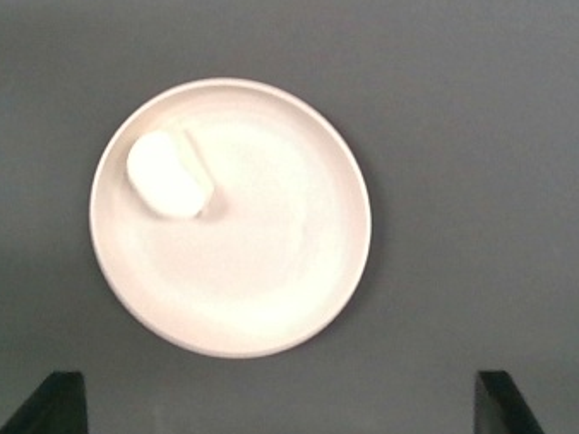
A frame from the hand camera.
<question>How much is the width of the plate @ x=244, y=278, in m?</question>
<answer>I'd estimate 0.197 metres.</answer>
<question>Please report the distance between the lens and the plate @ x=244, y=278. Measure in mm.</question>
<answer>About 483 millimetres.</answer>
